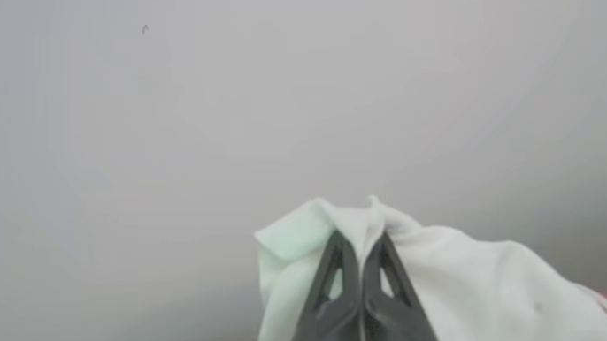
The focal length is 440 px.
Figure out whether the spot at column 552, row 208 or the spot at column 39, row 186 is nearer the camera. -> The spot at column 39, row 186
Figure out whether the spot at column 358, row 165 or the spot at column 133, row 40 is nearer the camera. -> The spot at column 133, row 40
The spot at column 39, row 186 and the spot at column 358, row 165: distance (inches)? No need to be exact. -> ~14 inches
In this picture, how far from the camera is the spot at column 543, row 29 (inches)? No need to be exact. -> ~18 inches
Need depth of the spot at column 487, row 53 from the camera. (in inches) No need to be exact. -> ~18 inches
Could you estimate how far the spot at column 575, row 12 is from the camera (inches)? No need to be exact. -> ~18 inches
